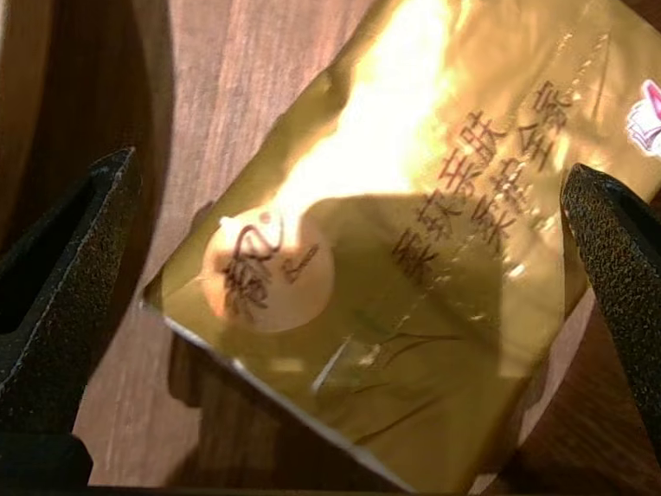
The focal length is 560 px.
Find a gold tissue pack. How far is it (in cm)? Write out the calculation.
Position in the image: (372, 278)
Opposite edges: (305, 91), (580, 296)
Size in pixels = sqrt((580 - 305)^2 + (296 - 91)^2) = 343 px
Physical size: about 8.2 cm
Depth = focal length * physical size / size in pixels = 560 * 8.2 / 343 = 13.4 cm
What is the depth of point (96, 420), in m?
0.19
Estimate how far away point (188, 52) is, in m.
0.20
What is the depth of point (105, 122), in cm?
19.5
